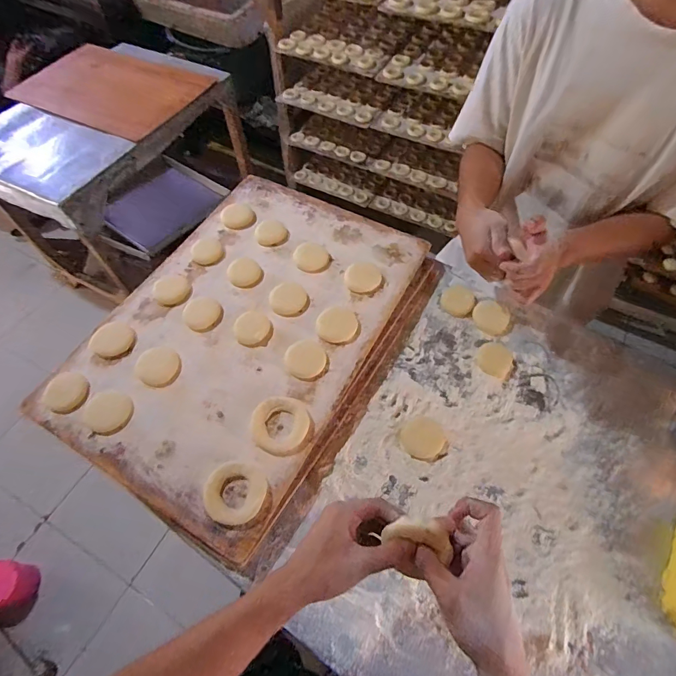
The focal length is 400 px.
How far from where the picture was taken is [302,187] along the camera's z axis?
203.4cm

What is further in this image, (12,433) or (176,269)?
(12,433)

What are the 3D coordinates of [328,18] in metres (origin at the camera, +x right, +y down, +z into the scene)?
(-0.039, -1.294, 1.635)

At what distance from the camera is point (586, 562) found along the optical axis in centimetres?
52.2

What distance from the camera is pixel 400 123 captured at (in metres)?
1.523

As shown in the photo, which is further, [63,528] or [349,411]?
[63,528]

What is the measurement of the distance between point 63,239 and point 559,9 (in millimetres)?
2020

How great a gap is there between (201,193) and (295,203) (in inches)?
56.28

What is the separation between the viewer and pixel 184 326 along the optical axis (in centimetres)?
67.6

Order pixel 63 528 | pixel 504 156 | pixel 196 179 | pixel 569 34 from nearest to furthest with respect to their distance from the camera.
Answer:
pixel 569 34 < pixel 504 156 < pixel 63 528 < pixel 196 179

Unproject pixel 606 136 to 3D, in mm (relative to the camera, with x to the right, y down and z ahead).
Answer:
(410, -308, 616)

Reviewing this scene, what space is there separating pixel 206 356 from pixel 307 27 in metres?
1.569

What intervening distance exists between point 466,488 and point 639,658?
0.253 meters

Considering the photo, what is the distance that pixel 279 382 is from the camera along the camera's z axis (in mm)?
624

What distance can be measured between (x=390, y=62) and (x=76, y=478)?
6.256ft

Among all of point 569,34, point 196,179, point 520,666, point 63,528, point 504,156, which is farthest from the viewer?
point 196,179

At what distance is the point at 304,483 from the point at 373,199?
156.9 cm

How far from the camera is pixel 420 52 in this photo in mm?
1436

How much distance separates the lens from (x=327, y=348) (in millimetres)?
648

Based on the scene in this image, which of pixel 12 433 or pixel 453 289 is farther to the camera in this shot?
pixel 12 433

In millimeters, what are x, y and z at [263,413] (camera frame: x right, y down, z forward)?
(-110, 111, 593)

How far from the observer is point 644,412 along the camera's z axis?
62.9 cm

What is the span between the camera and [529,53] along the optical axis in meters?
0.625
